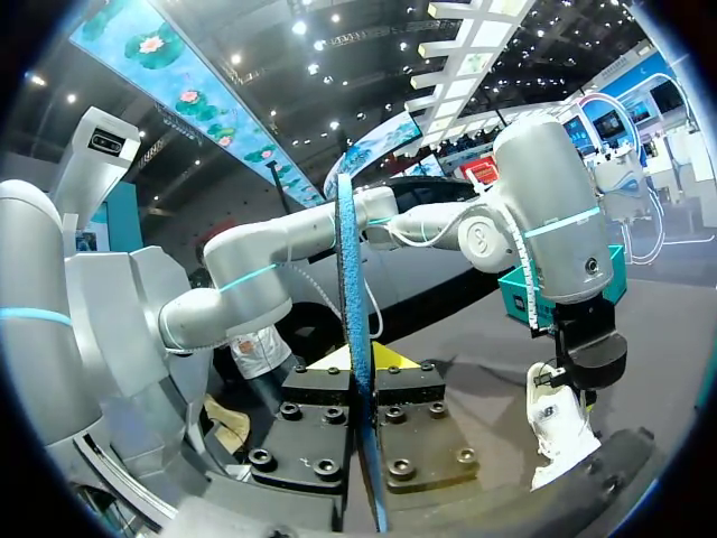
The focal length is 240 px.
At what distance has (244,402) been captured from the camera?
2.286 metres

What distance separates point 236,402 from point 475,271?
3464mm

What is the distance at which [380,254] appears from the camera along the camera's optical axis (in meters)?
2.675

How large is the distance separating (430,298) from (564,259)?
2648mm

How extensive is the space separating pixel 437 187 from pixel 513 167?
8.798 ft

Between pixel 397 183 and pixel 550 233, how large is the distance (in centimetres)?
266.9

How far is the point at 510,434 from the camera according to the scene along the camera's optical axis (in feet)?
0.936

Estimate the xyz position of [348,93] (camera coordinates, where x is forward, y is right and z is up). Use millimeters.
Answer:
(4863, -359, 4077)

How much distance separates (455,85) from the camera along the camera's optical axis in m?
5.156

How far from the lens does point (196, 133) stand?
3.818 m

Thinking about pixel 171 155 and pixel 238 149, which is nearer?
pixel 171 155

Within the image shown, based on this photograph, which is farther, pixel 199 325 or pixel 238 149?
pixel 238 149

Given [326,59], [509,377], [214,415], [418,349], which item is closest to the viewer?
[509,377]

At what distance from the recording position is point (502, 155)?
0.198m

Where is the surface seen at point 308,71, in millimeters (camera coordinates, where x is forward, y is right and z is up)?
(3835, -1176, 4013)

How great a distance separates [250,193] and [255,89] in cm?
275.1

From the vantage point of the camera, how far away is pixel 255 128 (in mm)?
4610

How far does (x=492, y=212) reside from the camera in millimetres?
266

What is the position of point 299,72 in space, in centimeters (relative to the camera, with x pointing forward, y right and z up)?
(378.0, -135.6, 395.5)

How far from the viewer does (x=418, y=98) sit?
5.574 meters

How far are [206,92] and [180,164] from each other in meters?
2.062

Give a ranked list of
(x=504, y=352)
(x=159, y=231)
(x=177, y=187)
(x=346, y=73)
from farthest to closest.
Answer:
1. (x=159, y=231)
2. (x=177, y=187)
3. (x=346, y=73)
4. (x=504, y=352)

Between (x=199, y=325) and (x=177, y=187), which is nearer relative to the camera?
(x=199, y=325)
